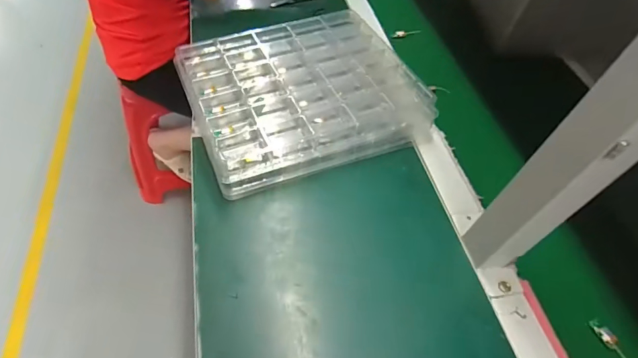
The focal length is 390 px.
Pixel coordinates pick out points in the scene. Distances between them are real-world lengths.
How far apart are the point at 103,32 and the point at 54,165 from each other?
0.674m

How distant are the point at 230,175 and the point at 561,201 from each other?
32.6cm

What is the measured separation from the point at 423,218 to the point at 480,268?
0.082 metres

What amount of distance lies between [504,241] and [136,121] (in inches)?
36.94

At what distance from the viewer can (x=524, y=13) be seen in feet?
2.100

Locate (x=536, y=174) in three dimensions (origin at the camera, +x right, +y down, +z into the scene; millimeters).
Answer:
(180, -5, 346)

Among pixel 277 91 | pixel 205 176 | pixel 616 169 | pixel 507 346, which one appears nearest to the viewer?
pixel 616 169

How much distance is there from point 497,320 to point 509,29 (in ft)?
1.559

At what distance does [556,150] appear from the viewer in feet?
1.061

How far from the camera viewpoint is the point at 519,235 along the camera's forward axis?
15.07 inches

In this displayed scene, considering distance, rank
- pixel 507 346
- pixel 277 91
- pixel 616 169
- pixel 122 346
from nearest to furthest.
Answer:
pixel 616 169, pixel 507 346, pixel 277 91, pixel 122 346

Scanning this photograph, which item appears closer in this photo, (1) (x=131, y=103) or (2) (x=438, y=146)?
(2) (x=438, y=146)

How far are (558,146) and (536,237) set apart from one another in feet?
0.367

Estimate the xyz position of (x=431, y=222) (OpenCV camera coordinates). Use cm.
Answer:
(13.3, 5.1, 48.5)

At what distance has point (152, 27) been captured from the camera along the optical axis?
2.594 ft

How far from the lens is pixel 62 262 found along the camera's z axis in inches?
42.20

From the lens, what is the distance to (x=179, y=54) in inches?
20.79

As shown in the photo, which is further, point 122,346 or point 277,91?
point 122,346

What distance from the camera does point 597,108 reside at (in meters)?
0.287

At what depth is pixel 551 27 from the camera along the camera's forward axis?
0.629 meters

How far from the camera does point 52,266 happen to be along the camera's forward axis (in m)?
1.058

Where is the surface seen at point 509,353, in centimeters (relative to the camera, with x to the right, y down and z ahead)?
(18.2, 16.8, 40.3)

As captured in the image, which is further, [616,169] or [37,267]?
[37,267]
